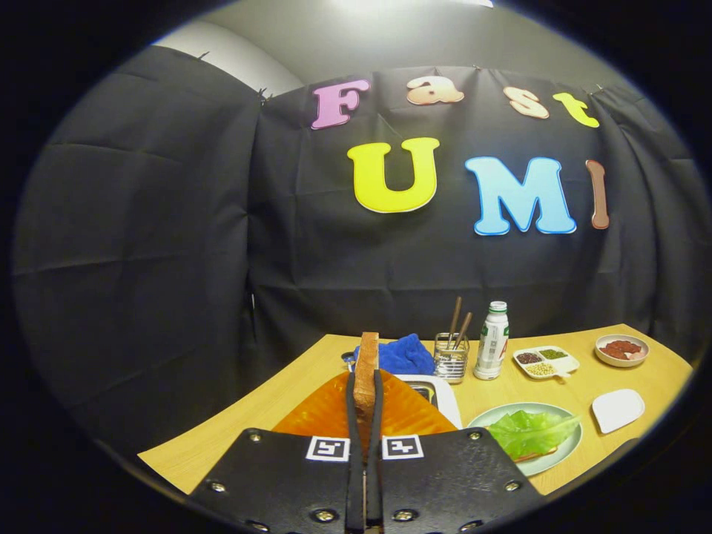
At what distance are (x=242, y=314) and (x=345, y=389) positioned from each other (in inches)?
37.11

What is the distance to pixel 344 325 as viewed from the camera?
82.4cm

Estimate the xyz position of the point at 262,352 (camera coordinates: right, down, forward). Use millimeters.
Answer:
(-422, 433, 969)

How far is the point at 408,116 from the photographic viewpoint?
2.344 feet

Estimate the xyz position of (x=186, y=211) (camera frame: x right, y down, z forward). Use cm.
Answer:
(-59.0, -22.8, 67.2)

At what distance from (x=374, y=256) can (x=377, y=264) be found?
3.1 centimetres

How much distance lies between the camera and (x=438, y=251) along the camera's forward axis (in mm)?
709

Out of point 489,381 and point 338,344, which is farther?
point 338,344

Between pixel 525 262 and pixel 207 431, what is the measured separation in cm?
93.2

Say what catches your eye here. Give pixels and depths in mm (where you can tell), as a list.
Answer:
- white bottle (492, 342): 422 mm
- white rounded-square dish (618, 410)
- orange ribbed mat (323, 412): 90 mm
- wooden table (242, 419): 324 mm
- pale green round plate (567, 449)
- crumpled blue cloth (405, 354): 486 mm

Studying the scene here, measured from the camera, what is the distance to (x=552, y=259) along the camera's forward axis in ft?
1.91

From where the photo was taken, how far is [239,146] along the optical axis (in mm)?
853

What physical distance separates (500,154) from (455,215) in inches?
12.17

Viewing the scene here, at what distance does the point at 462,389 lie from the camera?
1.340 ft

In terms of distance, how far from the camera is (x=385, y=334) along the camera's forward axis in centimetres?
77.6

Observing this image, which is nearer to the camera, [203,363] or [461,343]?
[461,343]

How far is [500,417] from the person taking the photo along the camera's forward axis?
27.4 centimetres

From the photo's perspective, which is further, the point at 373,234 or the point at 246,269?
the point at 246,269
